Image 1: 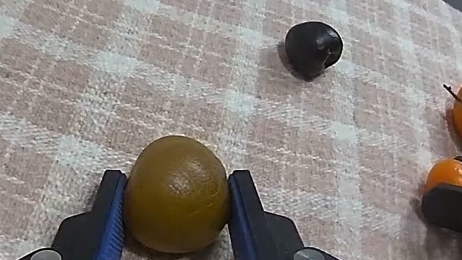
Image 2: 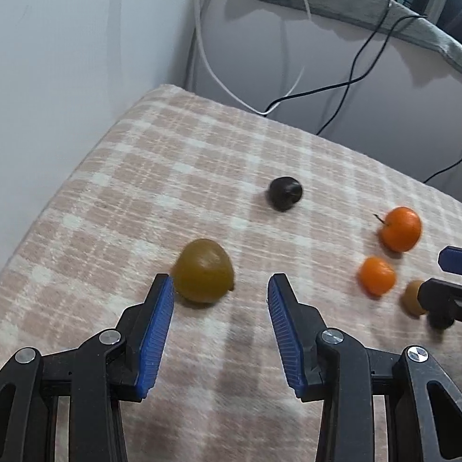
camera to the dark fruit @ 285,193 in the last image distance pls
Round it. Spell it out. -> Eight inches
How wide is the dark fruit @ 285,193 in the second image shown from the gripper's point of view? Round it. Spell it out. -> One inch
